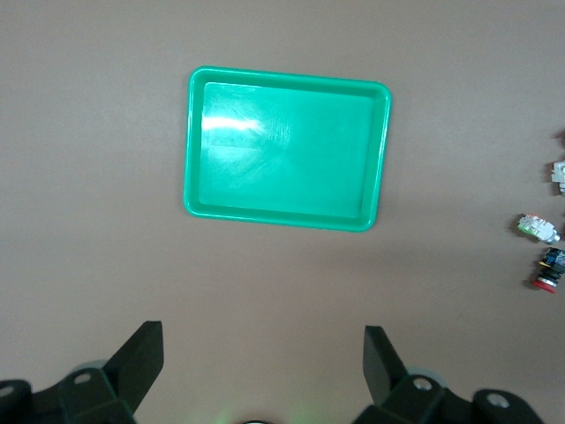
Estimate the distance between the camera and the point at (463, 49). ~22.6 inches
Guess how far the point at (350, 322) is from the lens. ~25.9 inches
What's the distance between the point at (463, 49) and the point at (319, 291)? ~19.4 inches
